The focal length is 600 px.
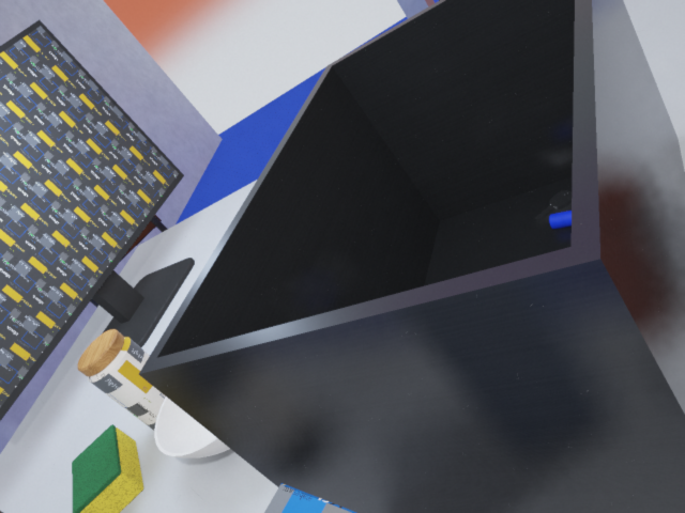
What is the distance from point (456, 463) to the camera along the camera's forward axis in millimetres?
315

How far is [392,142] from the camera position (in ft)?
2.074

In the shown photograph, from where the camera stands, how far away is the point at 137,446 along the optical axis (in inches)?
29.11

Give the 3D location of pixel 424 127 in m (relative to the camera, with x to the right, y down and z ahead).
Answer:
(0.084, -0.132, 0.609)

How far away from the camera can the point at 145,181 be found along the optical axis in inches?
44.86

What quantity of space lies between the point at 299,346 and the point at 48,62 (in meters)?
0.986

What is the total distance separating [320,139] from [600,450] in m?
0.358

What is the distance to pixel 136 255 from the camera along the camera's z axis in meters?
1.342

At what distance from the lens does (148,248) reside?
1.329 m

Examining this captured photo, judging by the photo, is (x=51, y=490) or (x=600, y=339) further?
(x=51, y=490)

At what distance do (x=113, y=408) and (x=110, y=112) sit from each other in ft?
1.857

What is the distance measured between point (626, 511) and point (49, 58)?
1.102 meters

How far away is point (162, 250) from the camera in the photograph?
125.6 centimetres

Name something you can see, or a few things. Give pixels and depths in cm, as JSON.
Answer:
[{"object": "sponge", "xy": [106, 473], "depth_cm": 65.2}, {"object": "jar", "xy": [121, 376], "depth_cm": 67.2}, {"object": "monitor", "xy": [71, 207], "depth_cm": 100.2}]

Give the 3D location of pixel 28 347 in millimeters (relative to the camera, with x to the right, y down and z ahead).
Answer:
(-466, 136, 885)

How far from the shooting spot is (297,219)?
481 mm

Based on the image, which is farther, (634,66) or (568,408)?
(634,66)
